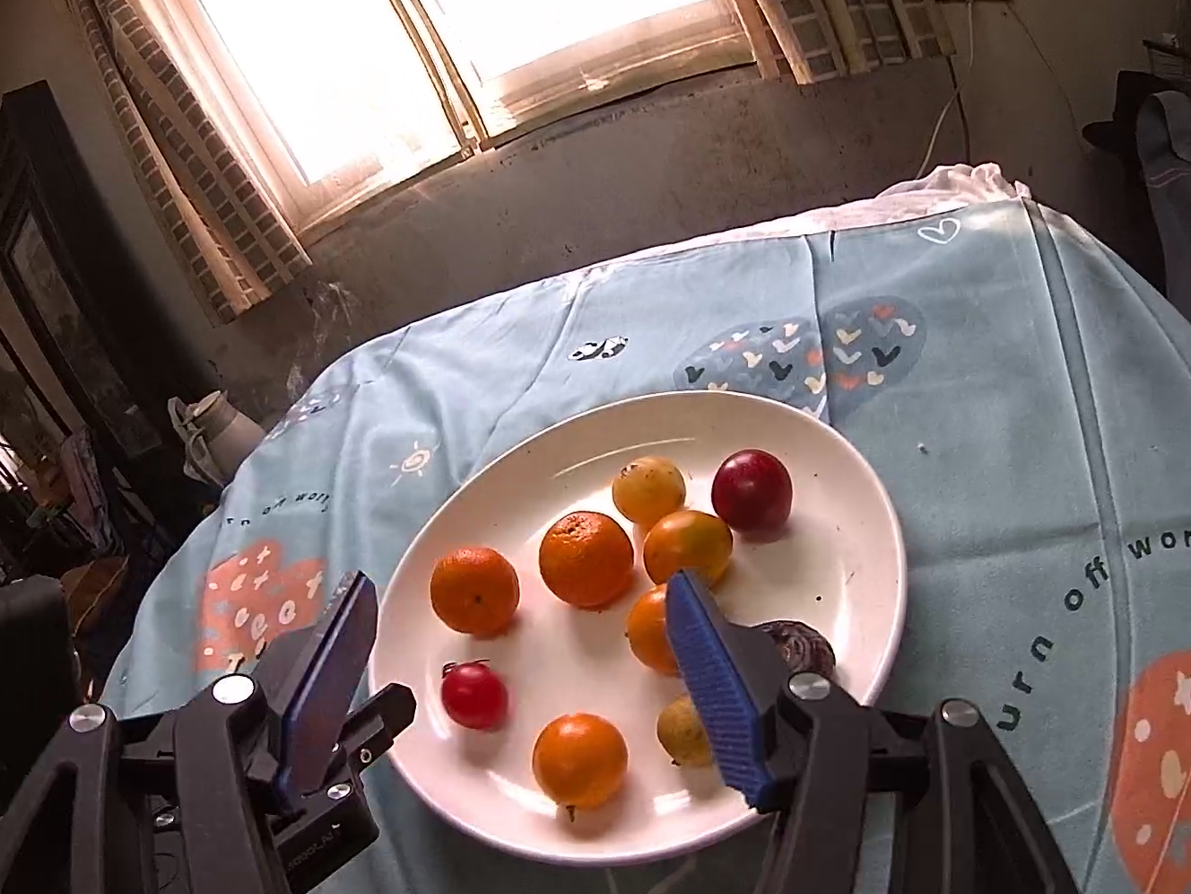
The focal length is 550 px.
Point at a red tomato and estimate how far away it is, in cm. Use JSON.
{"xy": [475, 693], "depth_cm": 22.4}
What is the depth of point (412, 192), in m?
1.036
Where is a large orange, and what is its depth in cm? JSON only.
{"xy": [475, 590], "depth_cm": 27.0}
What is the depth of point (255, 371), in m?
1.450
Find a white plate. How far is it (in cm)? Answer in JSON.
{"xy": [873, 498], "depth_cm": 20.2}
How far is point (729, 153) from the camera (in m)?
0.850
